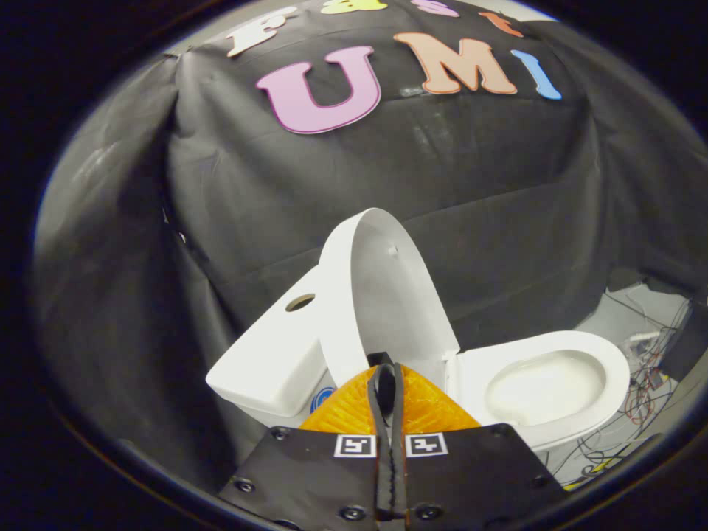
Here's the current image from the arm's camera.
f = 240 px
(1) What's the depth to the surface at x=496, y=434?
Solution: ~2.0 inches
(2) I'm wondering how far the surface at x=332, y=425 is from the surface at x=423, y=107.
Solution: ~26.8 inches
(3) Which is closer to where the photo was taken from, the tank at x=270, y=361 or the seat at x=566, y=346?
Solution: the tank
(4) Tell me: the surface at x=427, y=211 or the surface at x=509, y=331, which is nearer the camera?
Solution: the surface at x=427, y=211
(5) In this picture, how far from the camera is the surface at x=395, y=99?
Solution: ~18.0 inches
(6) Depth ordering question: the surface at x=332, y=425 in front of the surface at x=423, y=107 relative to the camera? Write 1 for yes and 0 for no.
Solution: 1
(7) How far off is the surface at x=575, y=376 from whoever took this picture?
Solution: ~11.4 inches
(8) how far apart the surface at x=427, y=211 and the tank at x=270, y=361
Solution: ~20.8 inches
